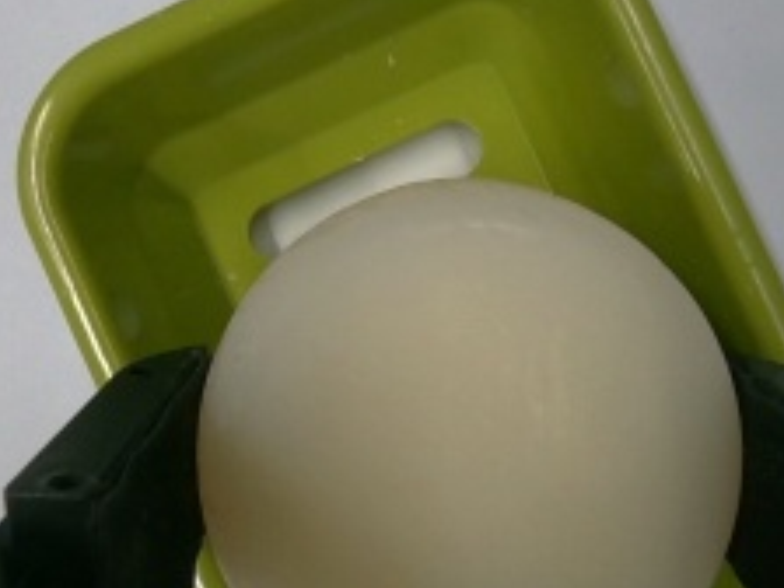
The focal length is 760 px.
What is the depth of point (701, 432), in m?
0.080
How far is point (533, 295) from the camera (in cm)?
7.7
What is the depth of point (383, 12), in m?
0.117
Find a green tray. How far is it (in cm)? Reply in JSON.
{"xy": [414, 26], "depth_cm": 12.2}
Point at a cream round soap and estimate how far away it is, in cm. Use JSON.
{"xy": [470, 425], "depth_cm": 7.7}
